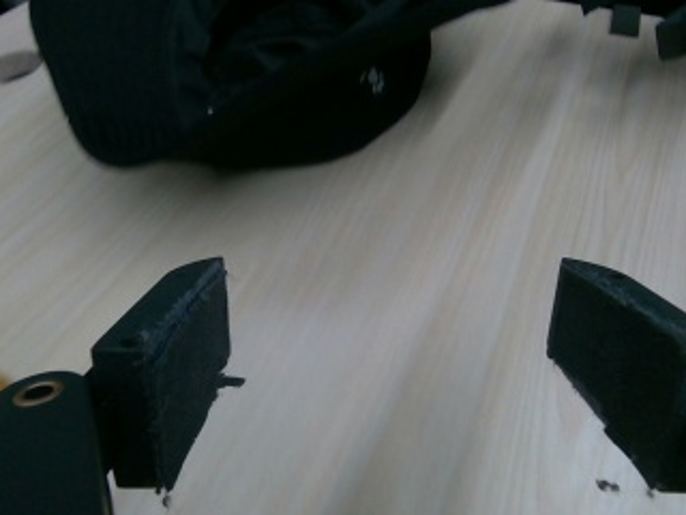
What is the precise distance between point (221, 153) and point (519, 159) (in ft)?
0.60

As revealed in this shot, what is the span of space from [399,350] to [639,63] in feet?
0.96

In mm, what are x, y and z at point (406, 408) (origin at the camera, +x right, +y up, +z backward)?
(26, -62, -191)

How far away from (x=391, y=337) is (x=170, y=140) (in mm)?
148

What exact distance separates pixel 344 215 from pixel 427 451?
5.08 inches

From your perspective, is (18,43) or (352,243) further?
(18,43)

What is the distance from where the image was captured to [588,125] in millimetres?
293

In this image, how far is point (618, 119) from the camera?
29.5 centimetres

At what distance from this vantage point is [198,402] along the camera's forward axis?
8.3cm

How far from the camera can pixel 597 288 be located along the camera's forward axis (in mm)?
84

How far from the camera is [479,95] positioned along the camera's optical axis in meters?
0.32

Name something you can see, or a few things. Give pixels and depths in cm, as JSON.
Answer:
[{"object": "hat", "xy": [239, 74], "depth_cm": 31.7}]

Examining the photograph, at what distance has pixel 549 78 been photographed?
32.6 centimetres

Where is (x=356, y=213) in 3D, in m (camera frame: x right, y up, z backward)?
(0.008, 0.024, -0.258)

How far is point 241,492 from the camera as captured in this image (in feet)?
0.58

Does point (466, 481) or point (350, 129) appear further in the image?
point (350, 129)

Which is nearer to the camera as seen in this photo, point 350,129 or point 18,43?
point 350,129

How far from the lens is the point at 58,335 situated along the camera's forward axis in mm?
221
